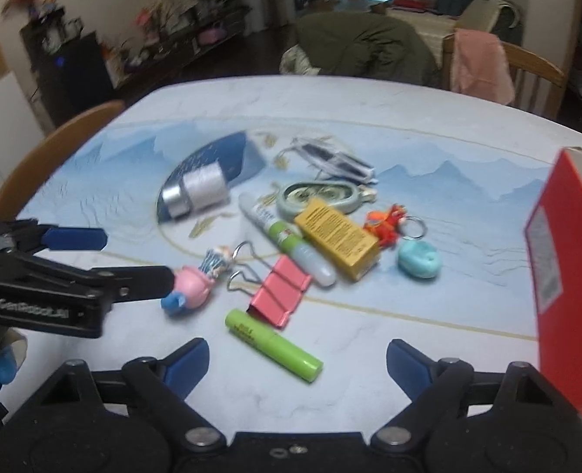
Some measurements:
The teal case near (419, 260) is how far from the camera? approximately 0.256 metres
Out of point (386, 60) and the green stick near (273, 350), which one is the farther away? point (386, 60)
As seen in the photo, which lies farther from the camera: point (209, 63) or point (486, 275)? point (209, 63)
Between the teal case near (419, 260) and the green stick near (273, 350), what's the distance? approximately 0.139 metres
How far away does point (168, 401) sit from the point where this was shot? approximately 0.065 metres
